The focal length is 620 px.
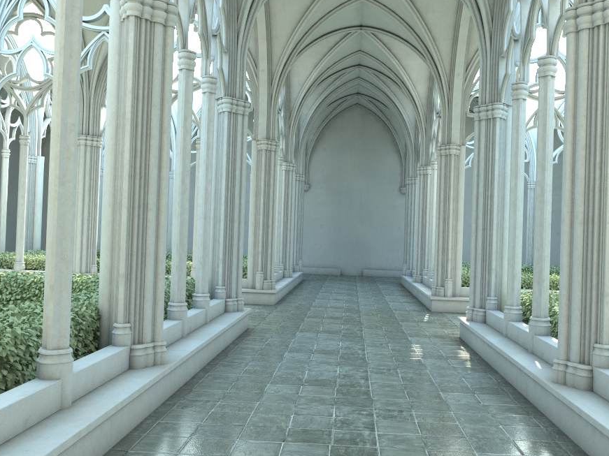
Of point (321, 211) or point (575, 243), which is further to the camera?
point (321, 211)

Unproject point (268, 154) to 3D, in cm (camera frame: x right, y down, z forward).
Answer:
(-88, -182, 1541)

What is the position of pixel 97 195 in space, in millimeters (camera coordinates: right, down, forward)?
(-5283, -822, 15923)

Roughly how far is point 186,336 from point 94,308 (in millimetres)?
1921

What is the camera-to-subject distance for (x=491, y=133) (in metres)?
10.4

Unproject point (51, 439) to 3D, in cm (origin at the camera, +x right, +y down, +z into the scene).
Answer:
(-162, 136, 400)

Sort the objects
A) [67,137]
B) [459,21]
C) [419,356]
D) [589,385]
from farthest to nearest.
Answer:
[459,21] > [419,356] > [589,385] > [67,137]

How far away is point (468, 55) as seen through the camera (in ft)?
48.6

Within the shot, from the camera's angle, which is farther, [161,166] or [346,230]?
[346,230]

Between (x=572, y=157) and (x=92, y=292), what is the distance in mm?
5911

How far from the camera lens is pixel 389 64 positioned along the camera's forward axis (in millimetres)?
19599

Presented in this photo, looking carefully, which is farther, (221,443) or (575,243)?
(575,243)

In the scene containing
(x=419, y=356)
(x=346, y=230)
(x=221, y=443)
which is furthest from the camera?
(x=346, y=230)

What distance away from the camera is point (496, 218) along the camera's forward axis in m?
10.3

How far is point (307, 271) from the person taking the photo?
28.0 m

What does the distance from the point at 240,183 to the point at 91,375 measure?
6132mm

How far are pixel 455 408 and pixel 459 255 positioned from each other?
9.11 m

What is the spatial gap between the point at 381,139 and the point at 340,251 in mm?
5393

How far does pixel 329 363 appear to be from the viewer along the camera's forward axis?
27.6ft

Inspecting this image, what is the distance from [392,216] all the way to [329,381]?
21.0 metres

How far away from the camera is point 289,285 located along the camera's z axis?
1904 cm

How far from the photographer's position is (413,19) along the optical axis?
14822 millimetres

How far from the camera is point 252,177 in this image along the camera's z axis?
15535mm
